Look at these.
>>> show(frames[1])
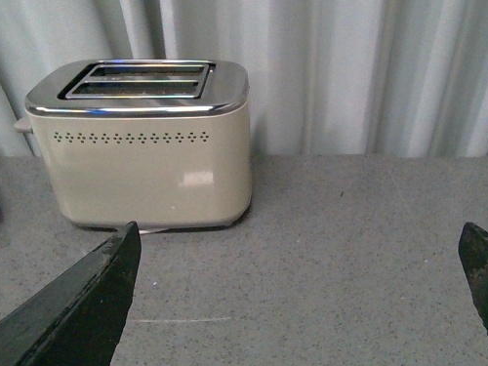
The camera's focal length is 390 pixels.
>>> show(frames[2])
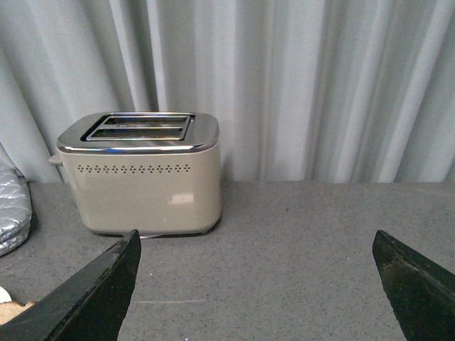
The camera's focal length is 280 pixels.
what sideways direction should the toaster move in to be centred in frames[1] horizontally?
Right.
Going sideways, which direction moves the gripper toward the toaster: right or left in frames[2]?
Left.
